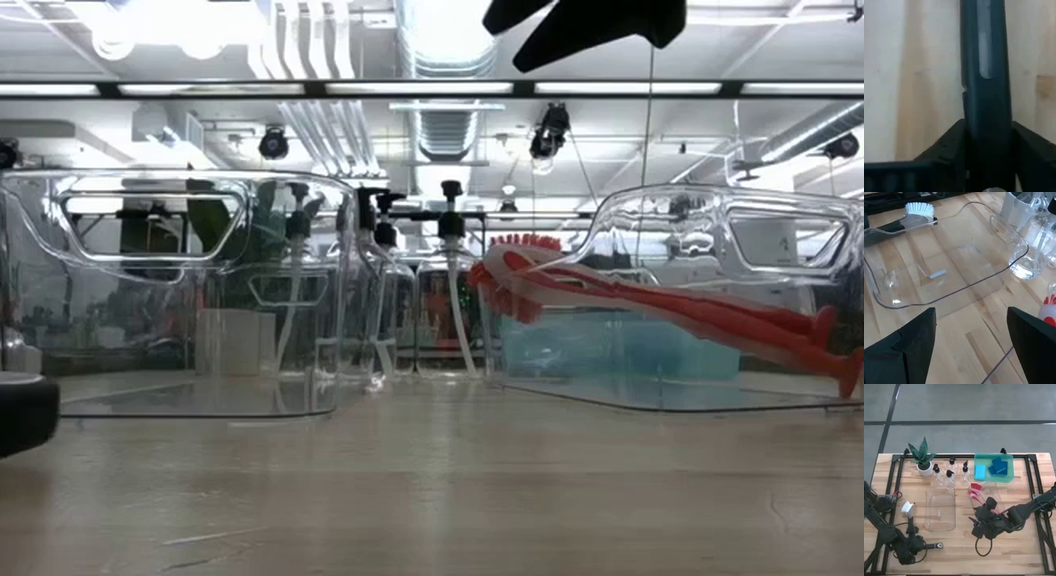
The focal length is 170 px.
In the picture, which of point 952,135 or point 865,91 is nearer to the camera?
point 952,135

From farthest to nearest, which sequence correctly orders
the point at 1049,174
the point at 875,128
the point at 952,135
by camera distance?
the point at 875,128, the point at 952,135, the point at 1049,174

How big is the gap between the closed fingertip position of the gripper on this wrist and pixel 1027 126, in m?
0.033

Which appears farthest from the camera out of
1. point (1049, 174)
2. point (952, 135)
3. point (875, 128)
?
point (875, 128)

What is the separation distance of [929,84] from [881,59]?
0.114 ft

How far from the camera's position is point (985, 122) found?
8.6cm

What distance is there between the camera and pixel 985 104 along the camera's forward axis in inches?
3.42

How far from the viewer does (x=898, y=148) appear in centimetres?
11.6

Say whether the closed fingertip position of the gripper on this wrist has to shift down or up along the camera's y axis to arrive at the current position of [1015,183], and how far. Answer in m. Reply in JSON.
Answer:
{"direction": "down", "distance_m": 0.026}

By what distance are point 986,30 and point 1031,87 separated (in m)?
0.058

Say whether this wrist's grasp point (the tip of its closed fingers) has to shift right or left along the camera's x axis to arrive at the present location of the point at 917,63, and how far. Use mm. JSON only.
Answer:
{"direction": "left", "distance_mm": 48}

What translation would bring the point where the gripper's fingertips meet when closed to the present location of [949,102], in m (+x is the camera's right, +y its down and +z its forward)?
(-0.026, -0.015, 0.011)

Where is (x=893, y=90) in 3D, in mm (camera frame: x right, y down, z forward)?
(-43, -3, 117)

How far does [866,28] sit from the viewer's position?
11.7cm

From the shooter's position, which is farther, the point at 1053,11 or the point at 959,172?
the point at 1053,11

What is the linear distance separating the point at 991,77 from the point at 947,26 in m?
0.056

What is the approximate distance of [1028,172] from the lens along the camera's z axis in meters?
0.073

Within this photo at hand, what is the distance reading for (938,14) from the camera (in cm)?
12.0

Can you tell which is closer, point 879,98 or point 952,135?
point 952,135

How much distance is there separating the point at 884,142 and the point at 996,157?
0.074 metres

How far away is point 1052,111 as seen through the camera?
0.123 metres

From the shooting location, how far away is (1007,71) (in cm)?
9.0

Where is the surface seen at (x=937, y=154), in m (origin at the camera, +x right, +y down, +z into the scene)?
(-0.008, 0.022, 0.064)

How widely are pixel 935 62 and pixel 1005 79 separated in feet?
0.173

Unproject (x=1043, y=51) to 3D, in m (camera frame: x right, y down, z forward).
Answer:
(0.062, -0.033, 0.124)

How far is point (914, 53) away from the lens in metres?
0.118
